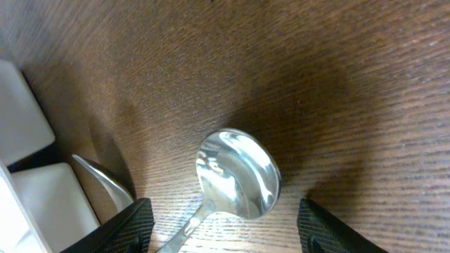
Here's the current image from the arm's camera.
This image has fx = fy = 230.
<question>Let me know the depth of the metal spoon at (238, 172). Round it. Use a full sentence.</question>
<answer>The distance from the camera to the metal spoon at (238, 172) is 9cm.</answer>
